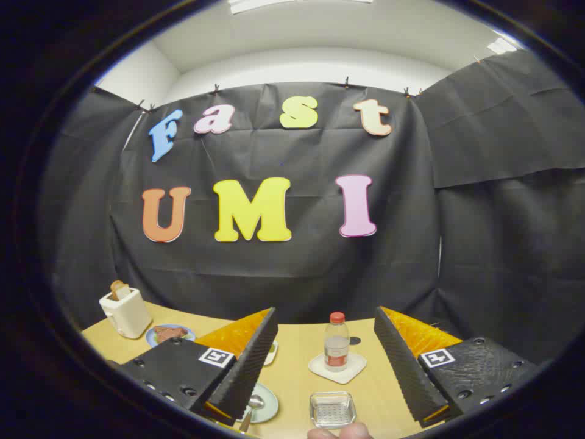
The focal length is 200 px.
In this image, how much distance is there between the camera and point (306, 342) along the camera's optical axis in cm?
51.0

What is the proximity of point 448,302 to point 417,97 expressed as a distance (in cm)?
139.6

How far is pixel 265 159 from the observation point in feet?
2.81

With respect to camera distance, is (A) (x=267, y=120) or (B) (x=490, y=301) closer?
(B) (x=490, y=301)

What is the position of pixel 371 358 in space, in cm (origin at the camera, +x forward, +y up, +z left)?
(37.0, -44.2, -18.7)

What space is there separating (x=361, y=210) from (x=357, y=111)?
64.4 cm

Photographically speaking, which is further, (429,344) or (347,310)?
(347,310)

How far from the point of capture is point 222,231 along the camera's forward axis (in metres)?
0.82

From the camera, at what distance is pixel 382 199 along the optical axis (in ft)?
2.65

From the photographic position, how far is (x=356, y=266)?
2.605ft

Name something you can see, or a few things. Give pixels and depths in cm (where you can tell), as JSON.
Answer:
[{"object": "small square wire cutlery holder", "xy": [333, 410]}, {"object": "shiny metal spoon", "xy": [253, 404]}, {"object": "white square coaster", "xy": [353, 367], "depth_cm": 33.7}, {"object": "light wooden table", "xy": [297, 371]}]

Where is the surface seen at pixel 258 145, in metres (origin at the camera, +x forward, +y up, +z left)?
(0.862, 0.397, 0.175)

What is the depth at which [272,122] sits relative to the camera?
0.87 m

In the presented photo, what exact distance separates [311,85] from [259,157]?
0.62m

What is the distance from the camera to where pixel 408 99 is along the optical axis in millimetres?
852

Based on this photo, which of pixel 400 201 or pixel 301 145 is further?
pixel 301 145

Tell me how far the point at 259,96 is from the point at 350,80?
0.58 m

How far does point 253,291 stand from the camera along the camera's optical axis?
776 millimetres
